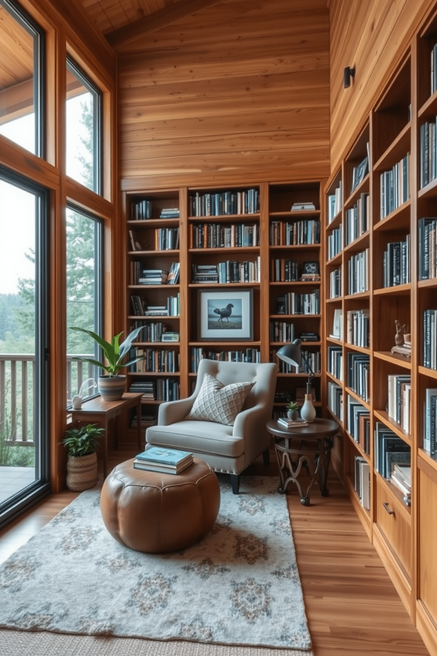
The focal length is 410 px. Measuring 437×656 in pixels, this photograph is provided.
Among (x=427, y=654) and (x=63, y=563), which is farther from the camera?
(x=63, y=563)

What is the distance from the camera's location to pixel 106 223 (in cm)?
401

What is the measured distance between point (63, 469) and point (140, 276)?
1998 millimetres

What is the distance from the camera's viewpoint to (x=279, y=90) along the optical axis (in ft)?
12.6

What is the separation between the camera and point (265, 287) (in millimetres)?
3877

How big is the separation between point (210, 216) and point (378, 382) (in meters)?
2.42

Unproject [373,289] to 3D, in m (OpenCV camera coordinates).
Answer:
(0.84, -0.21, 2.21)

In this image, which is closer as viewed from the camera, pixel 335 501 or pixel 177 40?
pixel 335 501

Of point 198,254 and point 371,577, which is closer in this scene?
point 371,577

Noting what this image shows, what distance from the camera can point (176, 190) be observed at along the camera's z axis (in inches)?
158

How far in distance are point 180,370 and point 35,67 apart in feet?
8.85

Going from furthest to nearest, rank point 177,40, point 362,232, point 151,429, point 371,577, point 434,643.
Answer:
point 177,40, point 151,429, point 362,232, point 371,577, point 434,643

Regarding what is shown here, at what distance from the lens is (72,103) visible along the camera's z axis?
345 centimetres

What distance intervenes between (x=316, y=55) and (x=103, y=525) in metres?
4.27

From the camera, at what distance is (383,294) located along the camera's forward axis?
215 centimetres

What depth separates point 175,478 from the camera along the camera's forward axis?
7.11 feet

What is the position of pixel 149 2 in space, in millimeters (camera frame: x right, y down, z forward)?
(-643, -3051, 3826)

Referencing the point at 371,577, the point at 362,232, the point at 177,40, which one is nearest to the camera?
the point at 371,577

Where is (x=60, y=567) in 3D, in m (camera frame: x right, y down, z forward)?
(-0.79, 1.19, 2.02)

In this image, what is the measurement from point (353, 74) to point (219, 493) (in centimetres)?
285

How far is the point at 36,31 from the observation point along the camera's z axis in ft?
9.48

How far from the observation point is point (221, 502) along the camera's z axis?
2.77m

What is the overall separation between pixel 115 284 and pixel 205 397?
1528mm
